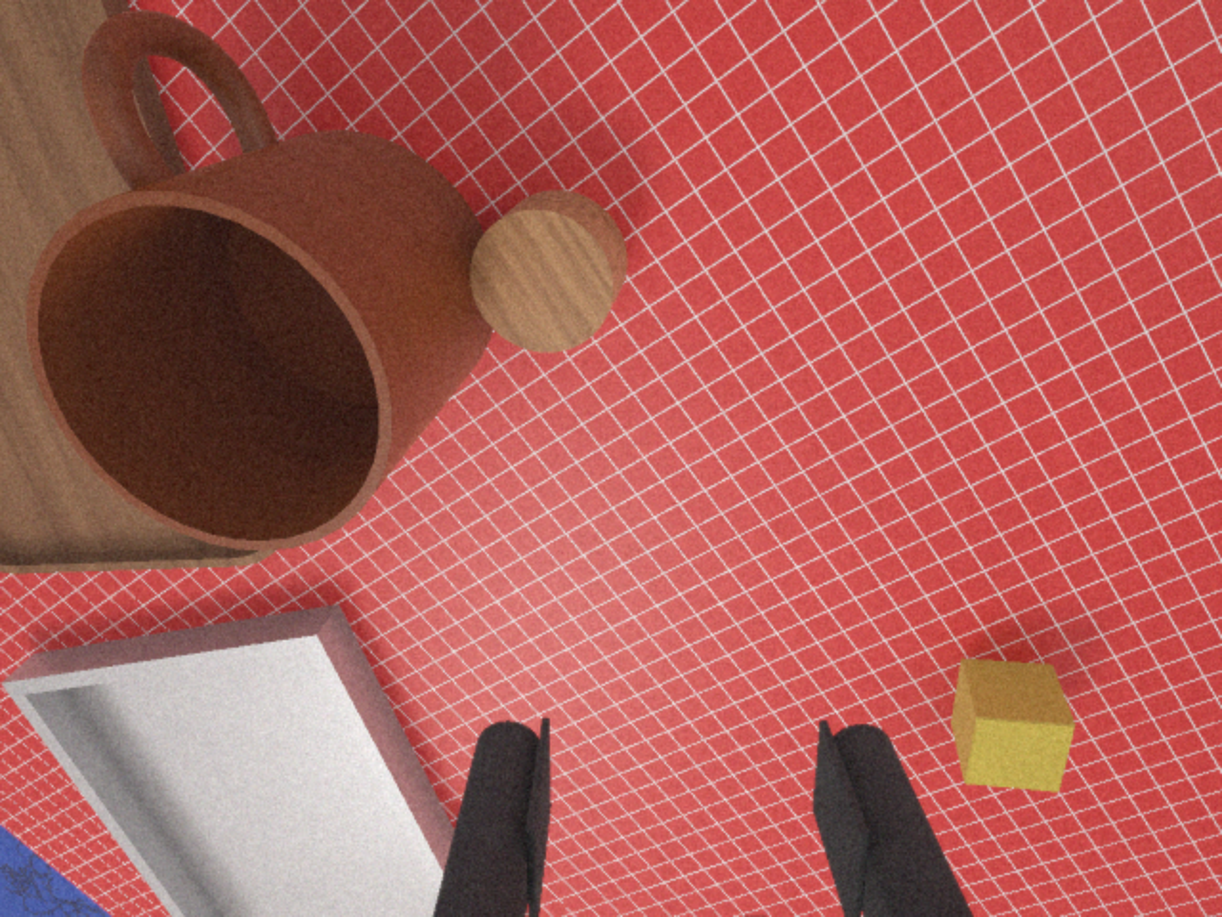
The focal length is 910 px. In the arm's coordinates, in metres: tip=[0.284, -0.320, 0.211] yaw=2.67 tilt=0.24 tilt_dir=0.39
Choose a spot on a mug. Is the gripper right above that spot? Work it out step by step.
Mug: at (235, 325)
Where the gripper would land: (735, 363)
Error right in the picture: about -0.160 m
Error up in the picture: about 0.006 m
Picture right, in the arm's axes = (cos(yaw), sin(yaw)) = (cos(2.67), sin(2.67)) = (-0.891, 0.454)
Picture up, in the arm's axes = (-sin(yaw), cos(yaw)) = (-0.454, -0.891)
Move = error right * picture right + error up * picture up = -0.160 * (-0.891, 0.454) + 0.006 * (-0.454, -0.891) = (0.140, -0.078) m
Goal = tip + move = (0.284, -0.320) + (0.140, -0.078) = (0.424, -0.398) m
Length of the move = sqrt(0.140^2 + (-0.078)^2) = 0.160 m
Lined up (within 0.02 m)? 0.160 >= 0.02, so no
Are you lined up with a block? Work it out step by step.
Block: at (1011, 725)
Where the gripper would land: (735, 363)
Error right in the picture: about 0.096 m
Error up in the picture: about -0.105 m
Picture right, in the arm's axes = (cos(yaw), sin(yaw)) = (cos(2.67), sin(2.67)) = (-0.891, 0.454)
Picture up, in the arm's axes = (-sin(yaw), cos(yaw)) = (-0.454, -0.891)
Move = error right * picture right + error up * picture up = 0.096 * (-0.891, 0.454) + (-0.105) * (-0.454, -0.891) = (-0.038, 0.137) m
Goal = tip + move = (0.284, -0.320) + (-0.038, 0.137) = (0.246, -0.183) m
Length of the move = sqrt((-0.038)^2 + 0.137^2) = 0.142 m
Lined up (within 0.02 m)? 0.142 >= 0.02, so no
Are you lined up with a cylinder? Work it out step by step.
Cylinder: at (548, 272)
Where the gripper would land: (735, 363)
Error right in the picture: about -0.052 m
Error up in the picture: about 0.034 m
Picture right, in the arm's axes = (cos(yaw), sin(yaw)) = (cos(2.67), sin(2.67)) = (-0.891, 0.454)
Picture up, in the arm's axes = (-sin(yaw), cos(yaw)) = (-0.454, -0.891)
Move = error right * picture right + error up * picture up = -0.052 * (-0.891, 0.454) + 0.034 * (-0.454, -0.891) = (0.031, -0.054) m
Goal = tip + move = (0.284, -0.320) + (0.031, -0.054) = (0.315, -0.374) m
Length of the move = sqrt(0.031^2 + (-0.054)^2) = 0.062 m
Lined up (within 0.02 m)? 0.062 >= 0.02, so no
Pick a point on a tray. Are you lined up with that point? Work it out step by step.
Tray: at (247, 767)
Where the gripper would land: (735, 363)
Error right in the picture: about -0.202 m
Error up in the picture: about -0.207 m
Picture right, in the arm's axes = (cos(yaw), sin(yaw)) = (cos(2.67), sin(2.67)) = (-0.891, 0.454)
Picture up, in the arm's axes = (-sin(yaw), cos(yaw)) = (-0.454, -0.891)
Move = error right * picture right + error up * picture up = -0.202 * (-0.891, 0.454) + (-0.207) * (-0.454, -0.891) = (0.274, 0.093) m
Goal = tip + move = (0.284, -0.320) + (0.274, 0.093) = (0.558, -0.227) m
Length of the move = sqrt(0.274^2 + 0.093^2) = 0.289 m
Lined up (within 0.02 m)? 0.289 >= 0.02, so no
